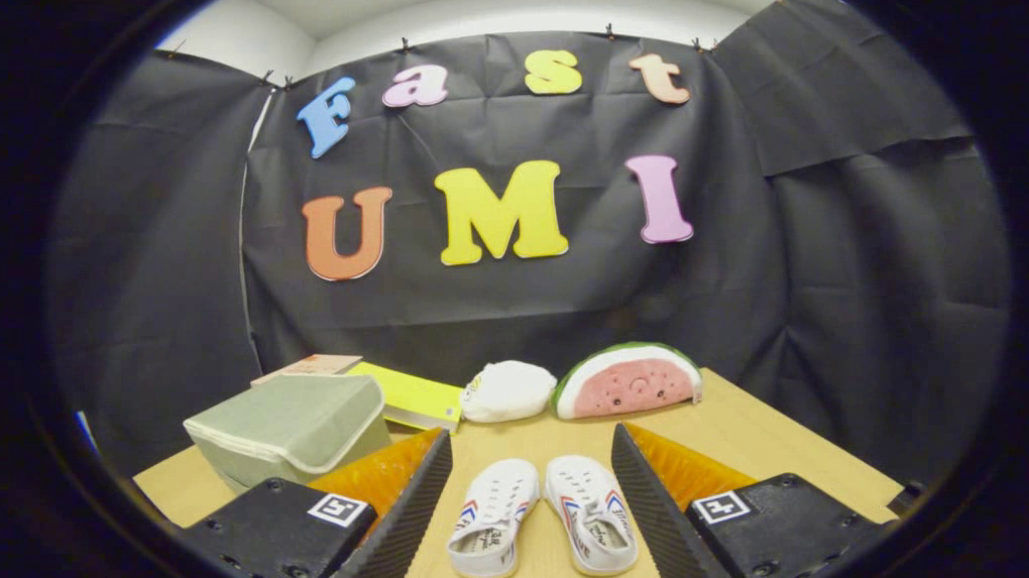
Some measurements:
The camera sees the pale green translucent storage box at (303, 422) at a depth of 26.0 centimetres.
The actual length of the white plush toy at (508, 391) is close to 19.0 centimetres.
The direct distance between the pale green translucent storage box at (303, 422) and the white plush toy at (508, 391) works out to 37.7 centimetres.
